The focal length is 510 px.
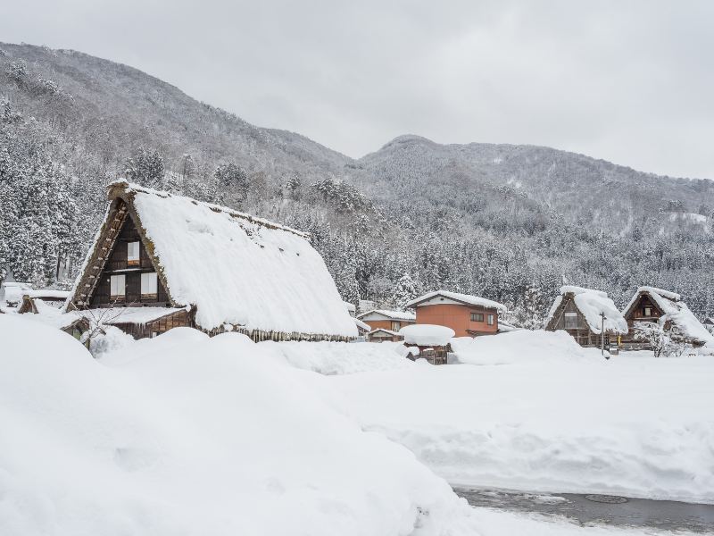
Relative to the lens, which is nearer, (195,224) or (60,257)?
(195,224)

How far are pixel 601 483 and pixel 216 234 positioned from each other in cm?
2024

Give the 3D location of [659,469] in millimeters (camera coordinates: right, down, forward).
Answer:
(5423, 3613, 9133)

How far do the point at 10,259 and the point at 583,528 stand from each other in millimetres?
56462

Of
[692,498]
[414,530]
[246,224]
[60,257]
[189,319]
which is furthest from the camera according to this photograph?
[60,257]

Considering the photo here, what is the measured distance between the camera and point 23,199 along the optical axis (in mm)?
55844

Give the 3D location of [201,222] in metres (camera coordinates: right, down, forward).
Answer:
(-7.46, -2.16, 24.36)

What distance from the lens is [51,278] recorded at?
181 feet

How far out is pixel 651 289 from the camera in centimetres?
4762

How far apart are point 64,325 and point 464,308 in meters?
37.2

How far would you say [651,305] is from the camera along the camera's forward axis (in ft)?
161

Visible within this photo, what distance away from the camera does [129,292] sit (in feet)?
75.5

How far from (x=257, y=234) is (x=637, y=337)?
3752 cm

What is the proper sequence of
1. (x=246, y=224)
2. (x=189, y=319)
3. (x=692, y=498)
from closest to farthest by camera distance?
1. (x=692, y=498)
2. (x=189, y=319)
3. (x=246, y=224)

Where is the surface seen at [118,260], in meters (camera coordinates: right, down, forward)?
(-11.00, -0.35, 23.44)

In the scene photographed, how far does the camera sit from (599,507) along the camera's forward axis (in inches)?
319

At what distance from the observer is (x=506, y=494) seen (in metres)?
8.88

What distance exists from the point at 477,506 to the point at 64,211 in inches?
2535

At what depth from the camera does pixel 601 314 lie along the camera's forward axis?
1715 inches

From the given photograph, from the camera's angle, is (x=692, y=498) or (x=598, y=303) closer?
(x=692, y=498)

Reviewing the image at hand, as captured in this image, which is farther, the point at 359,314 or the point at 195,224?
the point at 359,314

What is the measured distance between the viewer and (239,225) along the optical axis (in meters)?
27.6

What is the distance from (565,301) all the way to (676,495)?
4193 centimetres
